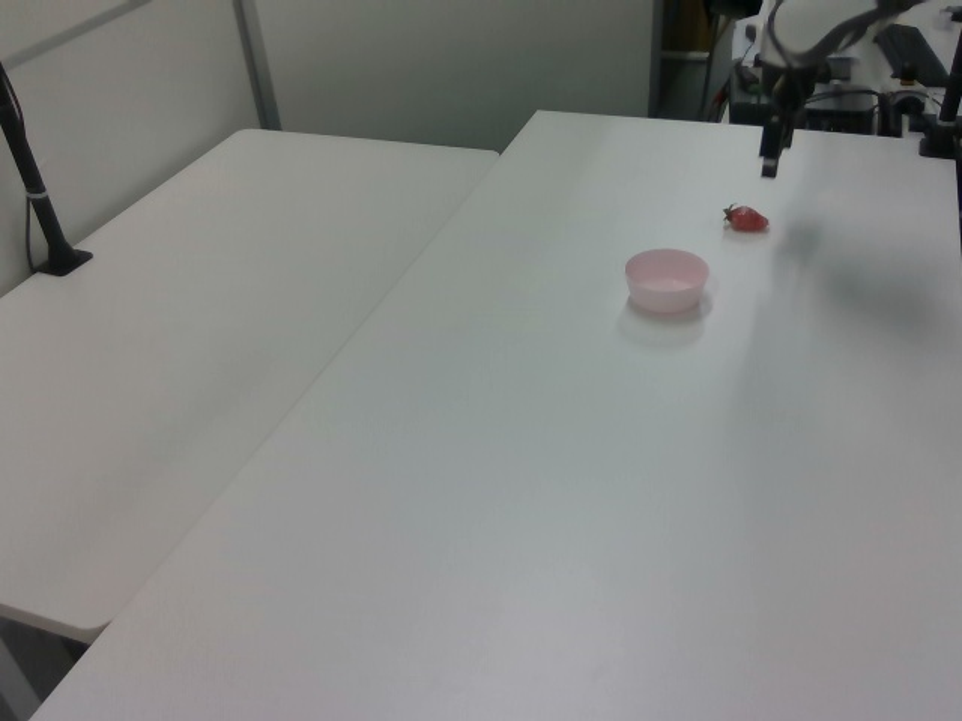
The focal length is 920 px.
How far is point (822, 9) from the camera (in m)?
1.075
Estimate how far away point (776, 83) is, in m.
1.283
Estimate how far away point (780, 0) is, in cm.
112.5
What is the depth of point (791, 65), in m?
1.251
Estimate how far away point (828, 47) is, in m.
1.101
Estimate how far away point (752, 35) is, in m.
1.310
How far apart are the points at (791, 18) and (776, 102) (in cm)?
20.6
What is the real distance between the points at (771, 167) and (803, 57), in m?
0.233
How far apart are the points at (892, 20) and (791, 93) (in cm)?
16.6
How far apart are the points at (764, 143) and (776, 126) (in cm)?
2.9
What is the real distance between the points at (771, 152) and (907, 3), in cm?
32.2
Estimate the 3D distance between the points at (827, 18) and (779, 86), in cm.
20.8
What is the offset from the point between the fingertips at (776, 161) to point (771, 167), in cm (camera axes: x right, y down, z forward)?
-2.3, 2.0, -5.2
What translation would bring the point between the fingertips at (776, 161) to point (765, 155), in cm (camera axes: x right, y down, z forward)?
-4.0, 0.8, -7.8
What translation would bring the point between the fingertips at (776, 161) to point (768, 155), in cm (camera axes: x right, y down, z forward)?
-3.7, 0.9, -8.0
